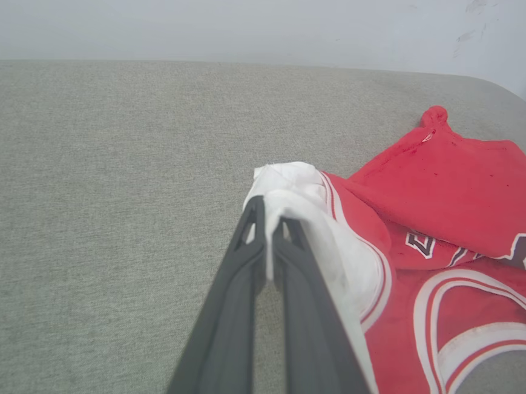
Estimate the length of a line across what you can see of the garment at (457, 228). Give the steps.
True size ≈ 23.0 cm
Edge pixels: (408, 133), (520, 348)
Size in pixels = √((520 − 408)² + (348 − 133)²) = 242 px
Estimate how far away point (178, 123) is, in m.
0.31
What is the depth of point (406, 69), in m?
0.78
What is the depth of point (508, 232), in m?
0.27
